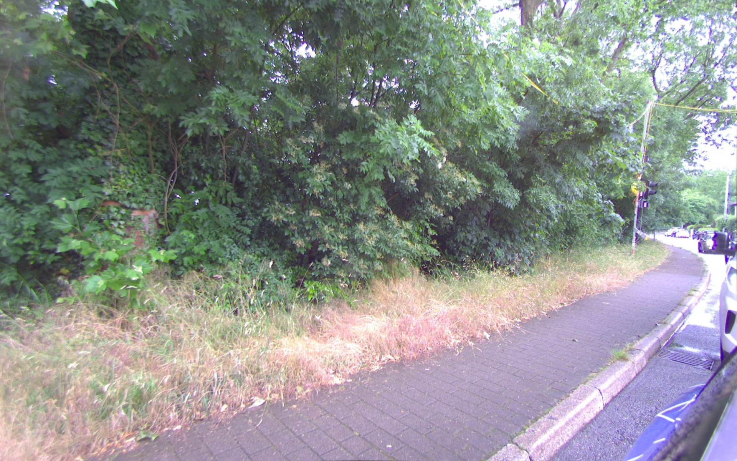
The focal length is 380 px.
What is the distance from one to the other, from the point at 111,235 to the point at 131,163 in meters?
0.83

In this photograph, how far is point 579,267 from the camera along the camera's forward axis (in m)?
9.10

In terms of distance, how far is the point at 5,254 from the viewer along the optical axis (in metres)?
3.21

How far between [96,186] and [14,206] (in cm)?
64

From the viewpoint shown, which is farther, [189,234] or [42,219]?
[189,234]

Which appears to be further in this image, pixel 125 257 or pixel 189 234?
pixel 189 234

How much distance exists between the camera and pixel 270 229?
16.2 feet

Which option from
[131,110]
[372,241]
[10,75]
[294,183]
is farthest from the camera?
[372,241]

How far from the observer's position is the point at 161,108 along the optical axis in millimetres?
3719

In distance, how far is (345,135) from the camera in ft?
14.7

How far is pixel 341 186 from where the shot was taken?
4859mm

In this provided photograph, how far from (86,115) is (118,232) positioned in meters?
1.20

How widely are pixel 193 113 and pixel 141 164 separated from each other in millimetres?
975

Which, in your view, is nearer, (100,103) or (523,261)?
(100,103)

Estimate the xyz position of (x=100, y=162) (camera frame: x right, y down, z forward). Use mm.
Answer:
(-2540, -590, 3680)

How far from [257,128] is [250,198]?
909 mm

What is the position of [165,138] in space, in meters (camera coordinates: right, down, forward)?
(-2.35, -1.00, 4.52)

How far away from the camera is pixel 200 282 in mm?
4192

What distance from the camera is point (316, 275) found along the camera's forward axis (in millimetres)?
5286

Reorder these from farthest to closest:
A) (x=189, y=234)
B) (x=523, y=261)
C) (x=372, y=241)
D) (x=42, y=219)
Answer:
(x=523, y=261) > (x=372, y=241) > (x=189, y=234) > (x=42, y=219)

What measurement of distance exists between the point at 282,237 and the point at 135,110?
2.17 m

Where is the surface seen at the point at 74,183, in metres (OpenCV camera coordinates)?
(-2.68, -0.38, 3.53)

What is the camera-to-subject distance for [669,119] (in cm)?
1596
